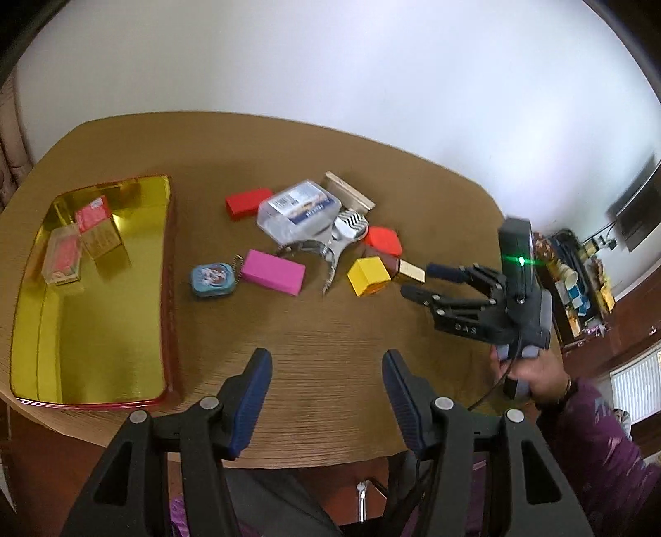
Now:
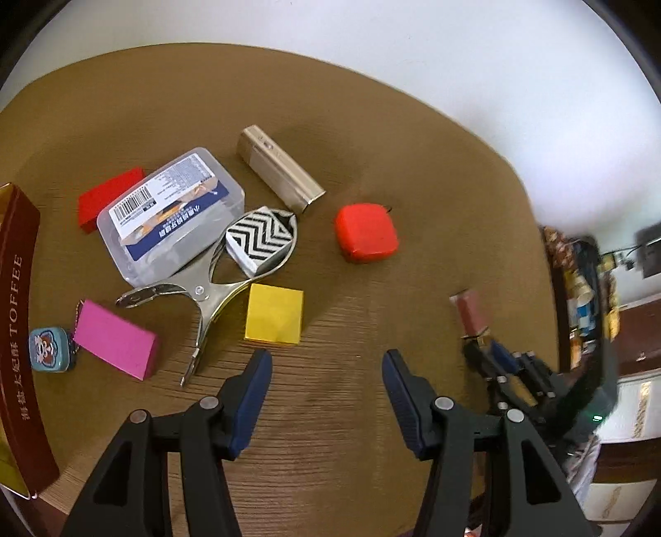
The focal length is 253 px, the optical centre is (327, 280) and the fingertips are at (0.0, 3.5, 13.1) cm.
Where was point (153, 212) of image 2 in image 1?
[298, 205]
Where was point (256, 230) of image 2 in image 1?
[351, 217]
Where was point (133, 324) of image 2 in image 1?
[290, 261]
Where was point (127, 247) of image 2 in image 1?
[289, 219]
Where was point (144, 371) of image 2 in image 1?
[299, 288]
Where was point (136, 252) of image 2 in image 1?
[295, 221]
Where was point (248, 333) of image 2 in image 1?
[350, 278]
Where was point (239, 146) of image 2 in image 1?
[322, 181]
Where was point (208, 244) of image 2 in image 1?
[329, 223]
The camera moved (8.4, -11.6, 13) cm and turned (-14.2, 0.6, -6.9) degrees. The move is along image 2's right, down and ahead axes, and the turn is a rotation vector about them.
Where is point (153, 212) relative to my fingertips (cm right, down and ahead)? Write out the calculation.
Match in image 1: (298, 205)
Lens distortion: too large to triangulate
Estimated depth ≈ 12.3 cm
Right of the camera ≈ -10.6 cm
Down from the camera ≈ -4.1 cm
From the fingertips = (right, down, depth) − fingertips = (-10.6, -4.1, 12.3) − (0.0, 3.5, 13.1) = (-10.6, -7.6, -0.8) cm
Would closing now pinch that exact spot? no
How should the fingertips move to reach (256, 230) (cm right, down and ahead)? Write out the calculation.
Match in image 1: (351, 217)
Lens distortion: small
Without the rotation = (351, 217) rotated by (14.2, -0.6, 6.9) degrees = (363, 148)
Shift in x = 363 − 256 = 107 px
Pixels from centre = 363 − 327 = 36 px
Depth = (focal length × move right − pixels from centre × move ahead) / shift = (253 × 8.4 − 36 × 13) / 107 = (2125.2 − 468) / 107 = 1657.2 / 107 = 15.5 cm
Right of the camera ≈ -4.5 cm
Down from the camera ≈ -3.2 cm
From the fingertips = (right, down, depth) − fingertips = (-4.5, -3.2, 15.5) − (0.0, 3.5, 13.1) = (-4.5, -6.7, 2.4) cm
Would closing now pinch that exact spot? no
